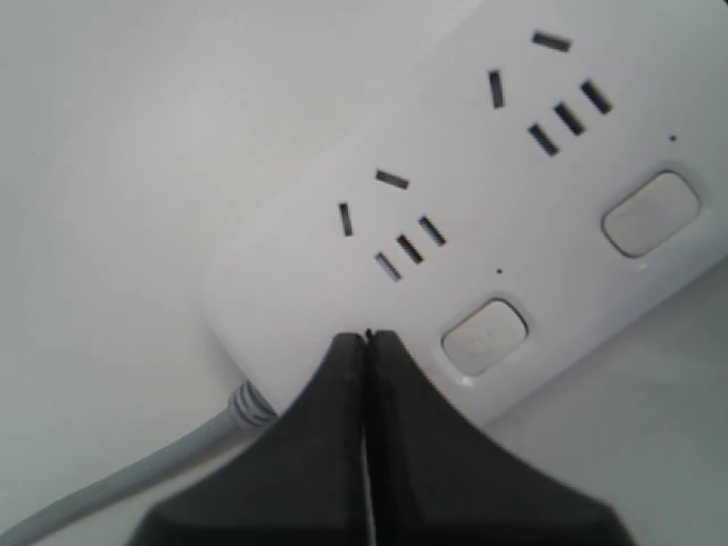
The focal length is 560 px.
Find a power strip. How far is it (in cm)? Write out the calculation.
Location: (535, 192)
Endpoints: (407, 77), (596, 346)
Size in pixels = √((596 - 407)² + (346 - 77)²) = 329 px
True size ≈ 6.7 cm
Distance from the camera = focal length · true size / size in pixels = 560 · 6.7 / 329 = 11.4 cm
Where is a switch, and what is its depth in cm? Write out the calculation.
Location: (494, 330)
Endpoints: (452, 362), (517, 314)
Size in pixels = √((517 - 452)² + (362 - 314)²) = 81 px
True size ≈ 1.7 cm
Distance from the camera = focal length · true size / size in pixels = 560 · 1.7 / 81 = 11.8 cm
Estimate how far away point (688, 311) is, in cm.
13.4
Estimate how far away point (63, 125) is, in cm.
15.6
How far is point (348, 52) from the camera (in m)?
0.14
